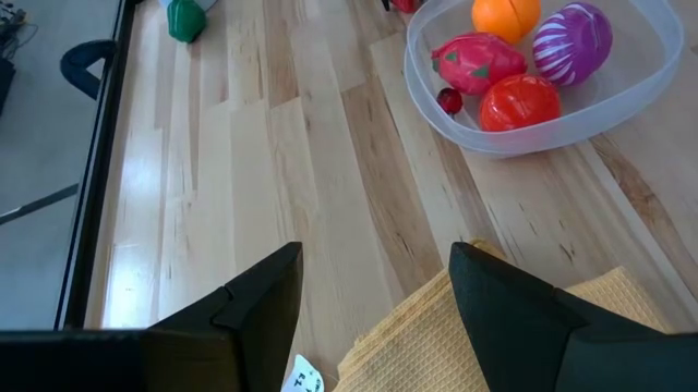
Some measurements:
1. how far is the red tomato in front of gripper along the direction its pointing
In mm, please.
163
2. What advance is still needed to bring the fingertips level with the pink fruit in mm?
200
3. With depth held fixed, what translation aligns the gripper with the red tomato in mm? Positive means right and down.
[109, -36]
4. Is the pink fruit right of the gripper or left of it?
right
